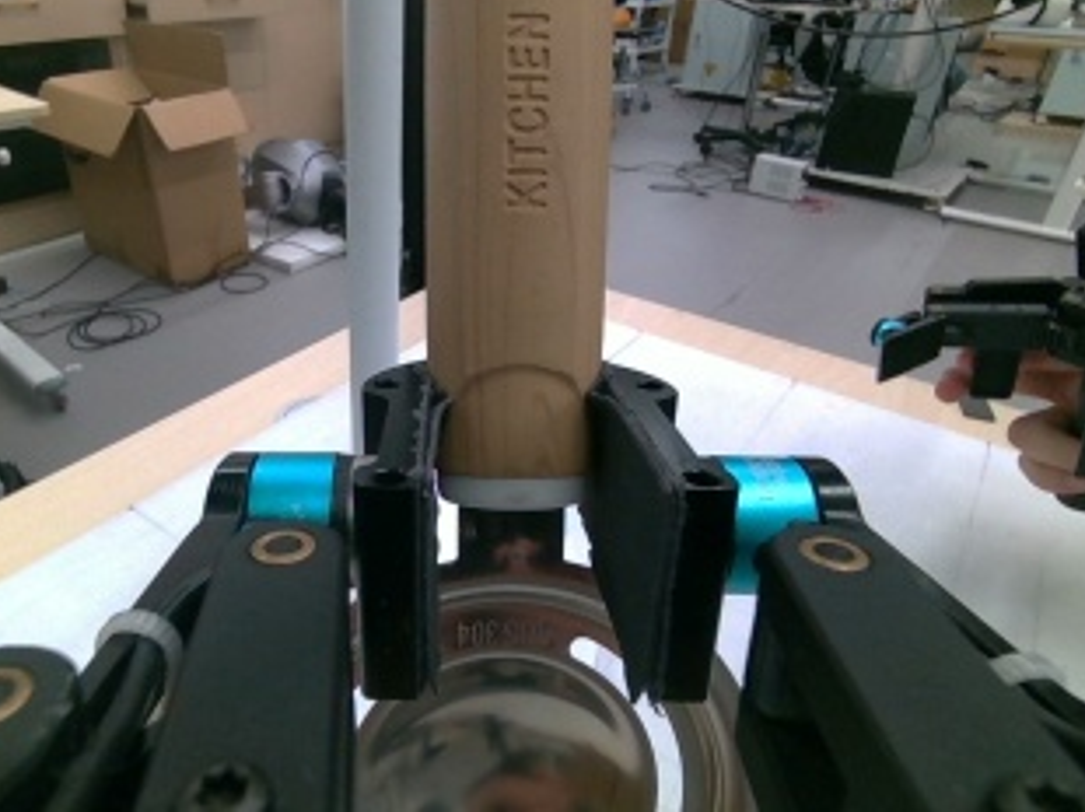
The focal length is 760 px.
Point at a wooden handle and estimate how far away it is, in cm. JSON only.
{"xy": [516, 22], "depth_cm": 8.5}
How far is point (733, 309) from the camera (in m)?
2.14
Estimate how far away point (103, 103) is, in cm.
198.6
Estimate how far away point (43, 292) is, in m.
2.16
